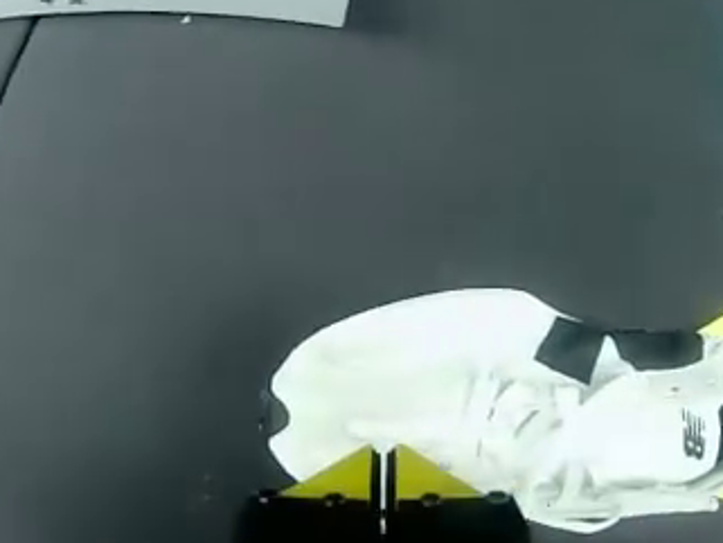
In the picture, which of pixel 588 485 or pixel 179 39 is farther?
pixel 179 39

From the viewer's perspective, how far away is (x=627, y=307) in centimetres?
25.7

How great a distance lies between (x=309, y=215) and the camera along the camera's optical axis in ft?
0.796

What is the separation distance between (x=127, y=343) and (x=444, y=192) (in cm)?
18.8

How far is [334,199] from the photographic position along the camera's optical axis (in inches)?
9.64

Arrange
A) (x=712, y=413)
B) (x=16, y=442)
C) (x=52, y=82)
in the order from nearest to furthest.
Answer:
(x=712, y=413) → (x=16, y=442) → (x=52, y=82)

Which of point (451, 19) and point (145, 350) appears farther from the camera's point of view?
point (451, 19)

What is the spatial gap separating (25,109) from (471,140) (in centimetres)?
27.6

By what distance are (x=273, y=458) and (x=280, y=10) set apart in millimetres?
246

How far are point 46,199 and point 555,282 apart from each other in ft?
0.973

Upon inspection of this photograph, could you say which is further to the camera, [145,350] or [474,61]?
[474,61]

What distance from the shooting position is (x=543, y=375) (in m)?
0.179

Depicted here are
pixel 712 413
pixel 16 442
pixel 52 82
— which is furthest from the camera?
pixel 52 82

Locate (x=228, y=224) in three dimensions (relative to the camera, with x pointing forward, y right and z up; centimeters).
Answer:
(23.8, -6.9, 2.5)

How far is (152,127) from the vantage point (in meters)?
0.239

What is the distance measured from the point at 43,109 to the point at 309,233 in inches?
7.43

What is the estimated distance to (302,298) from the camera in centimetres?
23.9

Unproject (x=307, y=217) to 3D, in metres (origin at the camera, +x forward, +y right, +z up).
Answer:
(0.243, -0.028, 0.028)

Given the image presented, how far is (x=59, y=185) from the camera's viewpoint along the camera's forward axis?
0.755 feet

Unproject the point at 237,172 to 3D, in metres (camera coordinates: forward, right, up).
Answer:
(0.241, -0.065, 0.052)

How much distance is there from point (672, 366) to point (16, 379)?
337mm

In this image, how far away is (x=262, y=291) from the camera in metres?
0.237

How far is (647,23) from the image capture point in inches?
11.09
